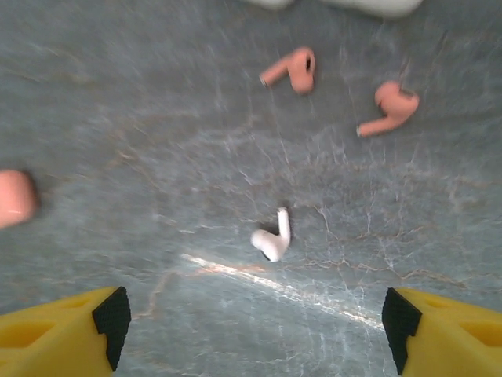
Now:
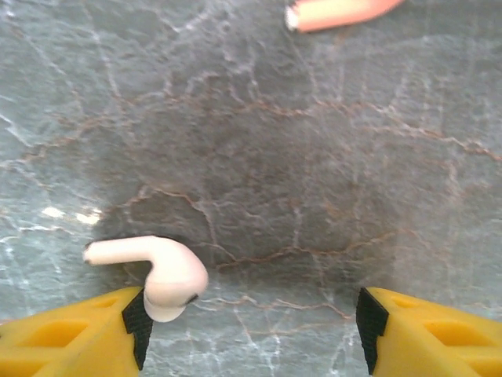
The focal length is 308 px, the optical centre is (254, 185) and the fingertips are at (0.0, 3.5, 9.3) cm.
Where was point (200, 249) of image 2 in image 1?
[320, 233]
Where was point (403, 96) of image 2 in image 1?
[416, 157]
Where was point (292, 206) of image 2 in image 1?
[366, 211]
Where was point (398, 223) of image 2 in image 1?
[424, 221]
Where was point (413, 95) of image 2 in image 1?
[422, 157]
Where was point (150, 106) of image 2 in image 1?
[301, 167]
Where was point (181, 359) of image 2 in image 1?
[309, 297]
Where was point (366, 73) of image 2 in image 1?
[396, 149]
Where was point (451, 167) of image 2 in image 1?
[450, 191]
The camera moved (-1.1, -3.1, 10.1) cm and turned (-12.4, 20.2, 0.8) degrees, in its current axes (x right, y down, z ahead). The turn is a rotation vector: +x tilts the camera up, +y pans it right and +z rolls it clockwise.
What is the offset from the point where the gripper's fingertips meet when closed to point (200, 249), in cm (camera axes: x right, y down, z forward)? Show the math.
Same point in image 1: (320, 233)
Lens distortion: small
Without the rotation = (320, 233) rotated by (12.4, -20.2, -0.8) degrees = (210, 165)
Shift in y = 165 - 249 = -84 px
Pixels from centre = 165 - 185 = -20 px
Depth = (focal length × move down - pixels from centre × move ahead) / shift = (308 × (-3.1) - (-20) × 10.1) / (-84) = (-954.8 - (-202)) / (-84) = -752.8 / (-84) = 9.0 cm
Right of the camera = (x - centre x) × depth / focal length = (200 - 254) × 9.0 / 308 = -1.6 cm
Down from the camera = (y - centre y) × depth / focal length = (249 - 185) × 9.0 / 308 = 1.9 cm
From the fingertips = (right, down, depth) - fingertips = (-1.6, 1.9, 9.0) - (0.0, 3.5, 9.3) = (-1.6, -1.6, -0.3) cm
Is that point where the fingertips would close? maybe
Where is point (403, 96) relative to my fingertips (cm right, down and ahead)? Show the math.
Same point in image 1: (416, 157)
Lens distortion: small
Without the rotation = (416, 157) rotated by (12.4, -20.2, -0.8) degrees = (297, 92)
Shift in x = 297 - 403 = -106 px
Pixels from centre = 297 - 254 = 43 px
Depth = (focal length × move right - pixels from centre × move ahead) / shift = (308 × (-1.1) - 43 × 10.1) / (-106) = (-338.8 - 434.3) / (-106) = -773.1 / (-106) = 7.3 cm
Right of the camera = (x - centre x) × depth / focal length = (403 - 254) × 7.3 / 308 = 3.5 cm
Down from the camera = (y - centre y) × depth / focal length = (96 - 185) × 7.3 / 308 = -2.1 cm
From the fingertips = (right, down, depth) - fingertips = (3.5, -2.1, 7.3) - (0.0, 3.5, 9.3) = (3.5, -5.6, -2.0) cm
Is that point where the fingertips would close? no
